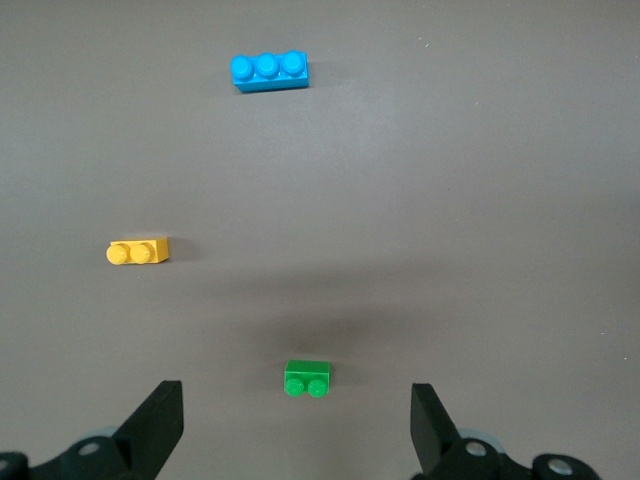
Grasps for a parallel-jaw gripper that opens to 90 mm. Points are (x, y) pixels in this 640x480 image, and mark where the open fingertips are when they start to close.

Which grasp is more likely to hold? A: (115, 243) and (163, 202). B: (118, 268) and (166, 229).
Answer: B

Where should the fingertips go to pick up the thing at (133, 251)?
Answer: [[140, 232], [143, 267]]

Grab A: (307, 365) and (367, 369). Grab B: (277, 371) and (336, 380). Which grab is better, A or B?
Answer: B

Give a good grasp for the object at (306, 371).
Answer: [[279, 375], [335, 378]]

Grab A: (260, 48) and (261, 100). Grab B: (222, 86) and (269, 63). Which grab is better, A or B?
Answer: A

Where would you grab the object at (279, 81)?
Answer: [[274, 52], [275, 92]]

